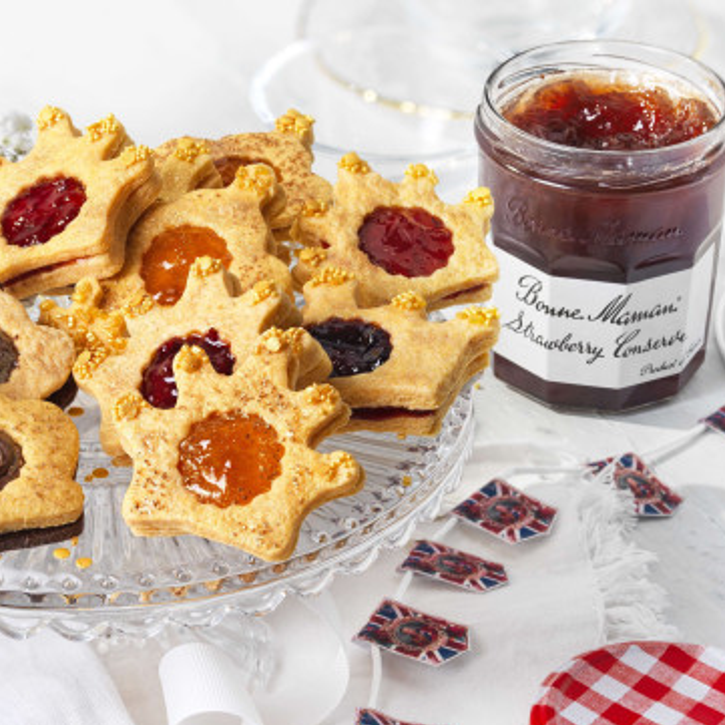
Depth to the glass jar of jam @ <605, 217>, please.
=> About 76.2 centimetres from the camera.
Measure the glass jar of jam @ <605, 217> for me, longest side.
=> close to 11.5 centimetres
Say which is more distant from the camera: the jam jar label or the white ribbon @ <248, 713>.
=> The jam jar label is farther.
How wide is the shortbread cookie with dark jam @ <398, 237>, for grasping purposes?
=> Around 5.8 centimetres across.
How wide is the glass jar of jam @ <605, 217>, for grasping purposes?
=> Something like 7.1 centimetres.
